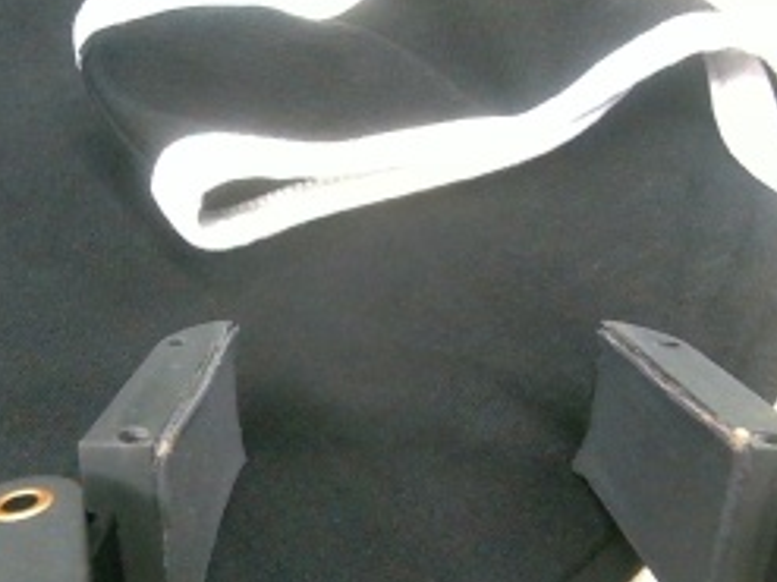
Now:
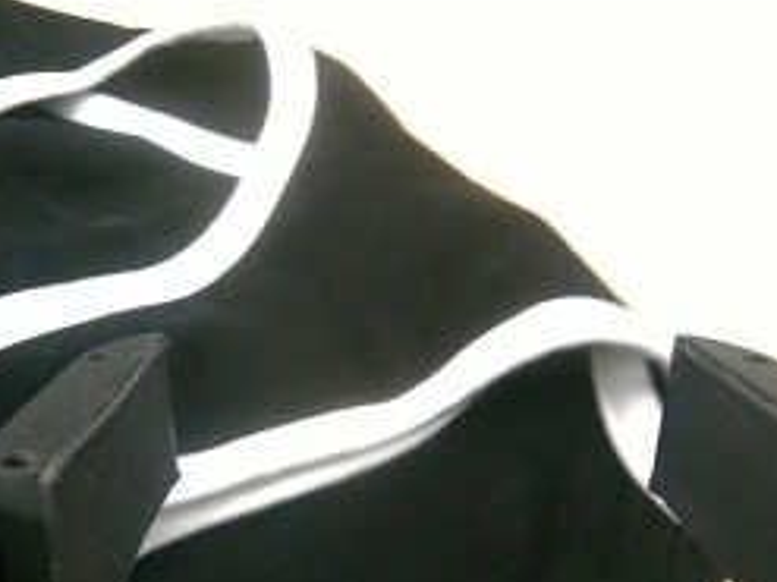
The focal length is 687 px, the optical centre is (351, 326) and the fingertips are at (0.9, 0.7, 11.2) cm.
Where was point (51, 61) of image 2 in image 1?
out of view
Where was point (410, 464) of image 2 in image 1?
[545, 164]
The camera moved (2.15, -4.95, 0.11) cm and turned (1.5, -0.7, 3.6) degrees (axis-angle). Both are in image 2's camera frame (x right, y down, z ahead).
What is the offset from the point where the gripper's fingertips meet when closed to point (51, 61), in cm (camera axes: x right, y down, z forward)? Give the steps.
In image 1: out of view, so can't triangulate
Depth by eye ~ 19.8 cm
Right of the camera = (x - centre x) * depth / focal length = (51 - 351) * 19.8 / 687 = -8.6 cm
Down from the camera = (y - centre y) * depth / focal length = (61 - 326) * 19.8 / 687 = -7.6 cm
Offset = (right, down, depth) - fingertips = (-8.6, -7.6, 19.8) - (0.9, 0.7, 11.2) = (-9.5, -8.3, 8.6) cm
Would the fingertips close on that exact spot? no
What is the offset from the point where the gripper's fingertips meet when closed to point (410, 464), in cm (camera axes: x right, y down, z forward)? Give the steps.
In image 1: (545, 164)
Lens distortion: small
With the camera's turn undone = (545, 164) rotated by (-1.5, 0.7, -3.6) degrees = (543, 170)
Parallax in y = 170 - 464 = -294 px
Pixels from centre = 170 - 326 = -156 px
Depth = (focal length * move down - pixels from centre * move ahead) / parallax = (687 * (-4.95) - (-156) * 0.11) / (-294) = (-3400.65 - (-17.16)) / (-294) = -3383.49 / (-294) = 11.5 cm
Right of the camera = (x - centre x) * depth / focal length = (410 - 351) * 11.5 / 687 = 1.0 cm
Down from the camera = (y - centre y) * depth / focal length = (464 - 326) * 11.5 / 687 = 2.3 cm
Offset = (right, down, depth) - fingertips = (1.0, 2.3, 11.5) - (0.9, 0.7, 11.2) = (0.1, 1.6, 0.3) cm
Would the fingertips close on that exact spot? maybe
